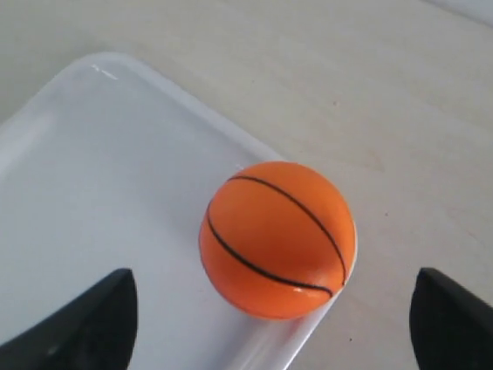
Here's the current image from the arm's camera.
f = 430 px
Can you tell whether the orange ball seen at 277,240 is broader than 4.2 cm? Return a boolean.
true

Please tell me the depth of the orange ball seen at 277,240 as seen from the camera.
about 14.3 cm

